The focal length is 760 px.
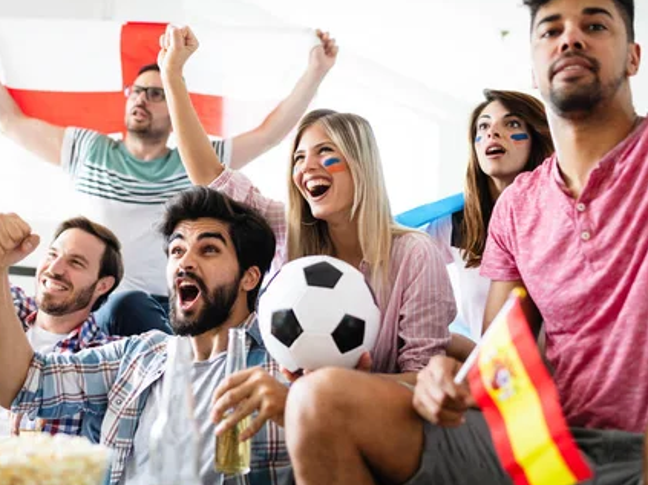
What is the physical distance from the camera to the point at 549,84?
1455 mm

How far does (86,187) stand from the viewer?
2.68 m

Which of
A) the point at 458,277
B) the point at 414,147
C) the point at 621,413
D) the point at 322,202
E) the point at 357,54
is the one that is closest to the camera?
the point at 621,413

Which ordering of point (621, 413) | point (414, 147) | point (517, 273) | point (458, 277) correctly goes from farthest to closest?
1. point (414, 147)
2. point (458, 277)
3. point (517, 273)
4. point (621, 413)

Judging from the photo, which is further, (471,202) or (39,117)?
(39,117)

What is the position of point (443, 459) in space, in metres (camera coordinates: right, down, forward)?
(0.19, 0.35, 1.24)

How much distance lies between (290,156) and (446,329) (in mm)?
631

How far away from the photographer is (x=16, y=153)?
321 centimetres

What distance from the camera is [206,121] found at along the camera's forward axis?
10.4 ft

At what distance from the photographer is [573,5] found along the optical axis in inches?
58.2

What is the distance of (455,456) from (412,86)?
6287 mm

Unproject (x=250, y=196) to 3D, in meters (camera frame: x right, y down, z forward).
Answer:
(-0.20, -0.13, 2.11)

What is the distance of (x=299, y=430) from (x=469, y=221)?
1.36m

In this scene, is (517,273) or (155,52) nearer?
(517,273)

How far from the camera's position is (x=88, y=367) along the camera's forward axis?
5.55ft

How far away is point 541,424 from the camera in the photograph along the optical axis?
995 millimetres

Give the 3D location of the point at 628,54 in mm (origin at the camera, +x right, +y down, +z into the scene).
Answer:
(584, -362, 1497)

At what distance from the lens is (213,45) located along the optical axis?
125 inches

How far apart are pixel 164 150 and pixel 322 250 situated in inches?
41.0

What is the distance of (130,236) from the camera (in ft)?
8.65

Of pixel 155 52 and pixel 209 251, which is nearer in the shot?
pixel 209 251

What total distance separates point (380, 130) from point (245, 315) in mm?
5850

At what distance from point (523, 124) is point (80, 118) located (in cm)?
181
